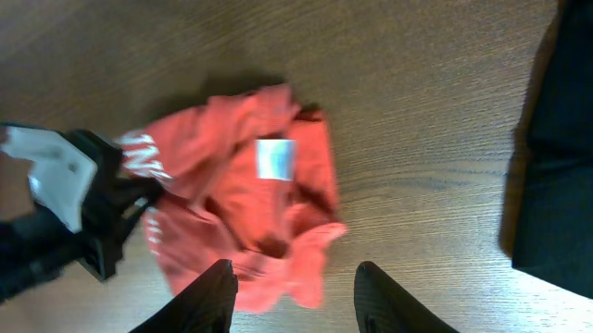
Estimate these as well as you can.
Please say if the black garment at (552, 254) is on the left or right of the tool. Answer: Right.
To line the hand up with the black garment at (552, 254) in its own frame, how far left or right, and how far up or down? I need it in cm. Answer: 18.6 cm right, 7.6 cm down.
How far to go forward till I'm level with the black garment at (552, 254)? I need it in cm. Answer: 9.8 cm.
